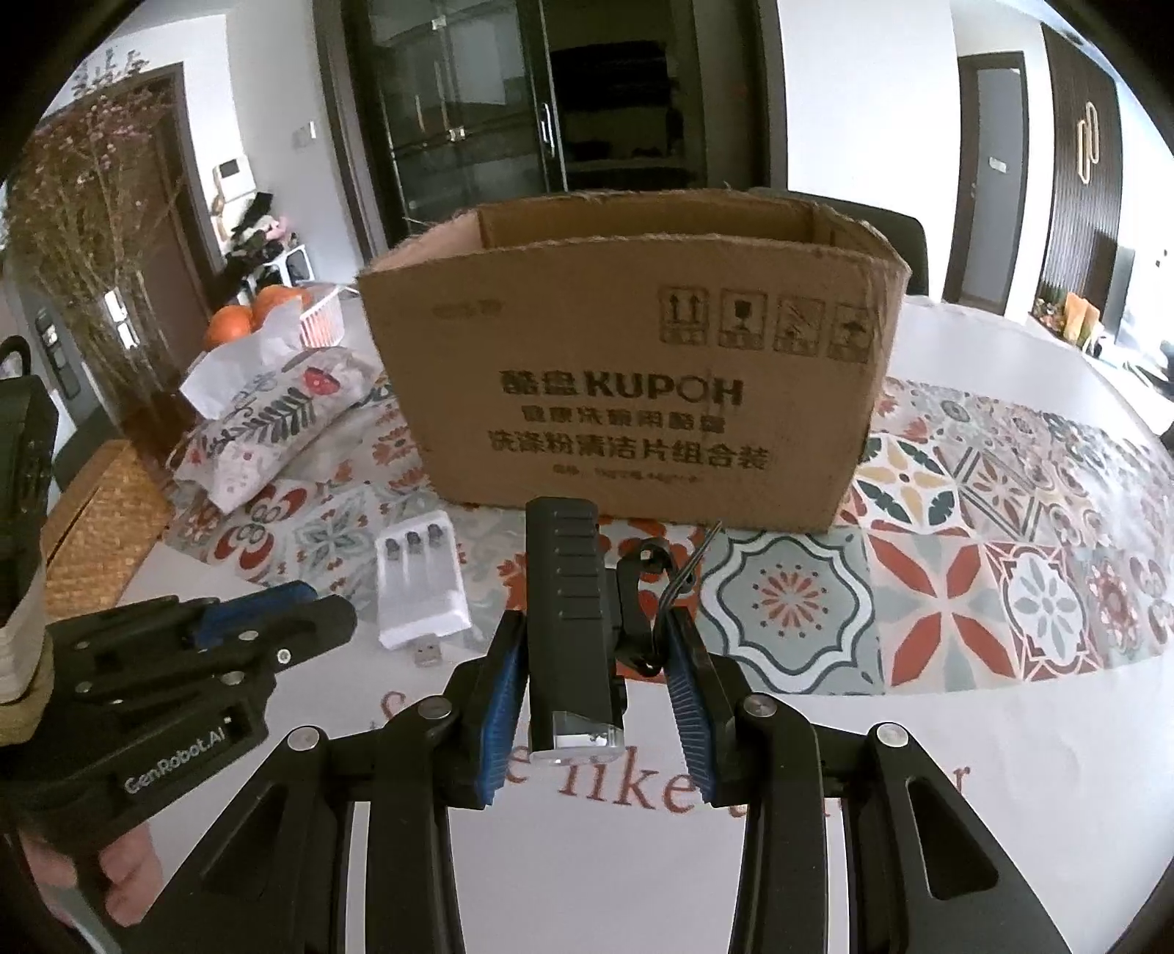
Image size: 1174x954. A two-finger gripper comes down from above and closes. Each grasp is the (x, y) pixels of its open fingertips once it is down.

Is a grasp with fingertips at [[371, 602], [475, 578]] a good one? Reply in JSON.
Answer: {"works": true}

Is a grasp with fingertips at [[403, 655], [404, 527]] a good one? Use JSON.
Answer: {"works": false, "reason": "blocked"}

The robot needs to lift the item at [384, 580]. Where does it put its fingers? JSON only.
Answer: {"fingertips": [[365, 580], [490, 600]]}

